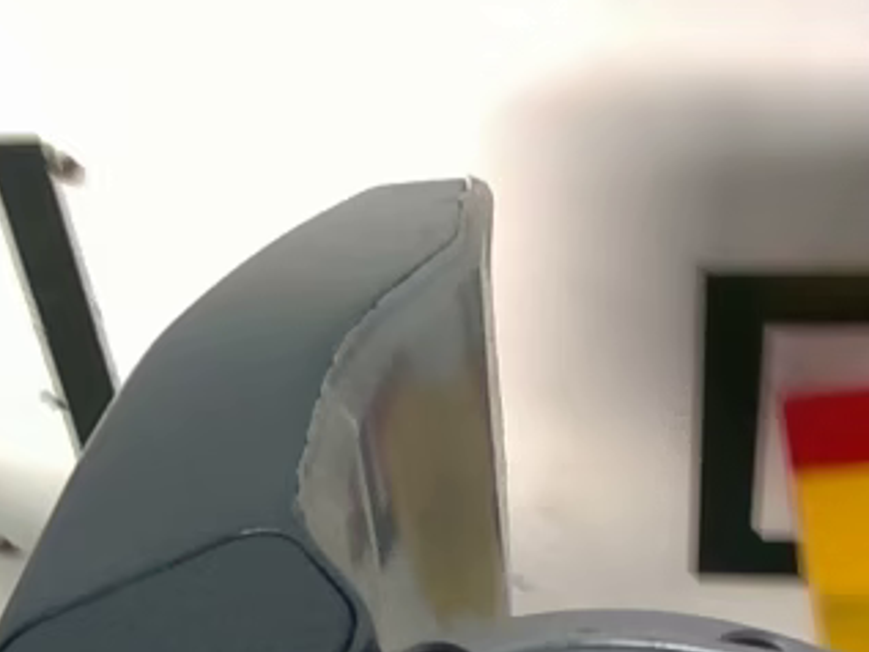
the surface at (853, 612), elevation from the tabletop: 76 mm
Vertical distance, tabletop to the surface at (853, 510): 48 mm
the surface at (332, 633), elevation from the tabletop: 203 mm
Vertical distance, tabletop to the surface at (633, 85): 0 mm
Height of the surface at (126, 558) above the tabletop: 197 mm
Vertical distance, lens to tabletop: 250 mm
